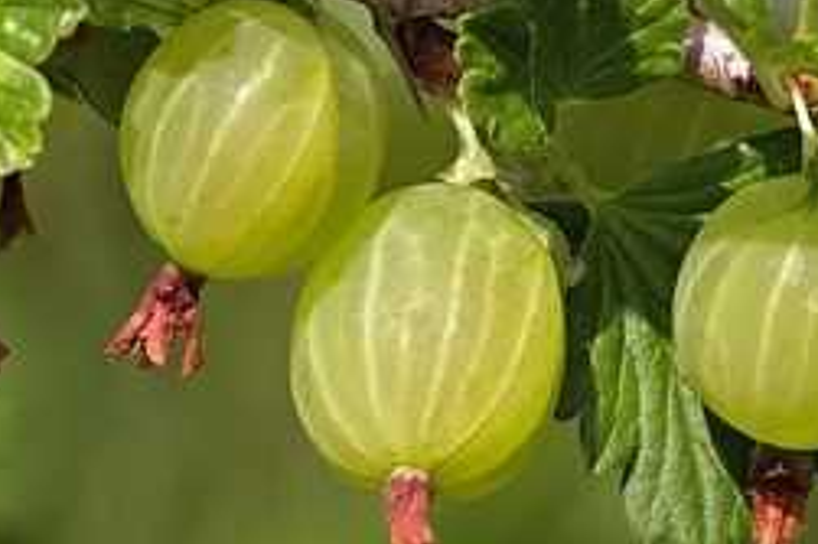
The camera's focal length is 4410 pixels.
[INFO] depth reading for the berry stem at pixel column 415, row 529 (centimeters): 28.1
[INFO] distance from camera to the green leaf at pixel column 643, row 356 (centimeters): 29.5
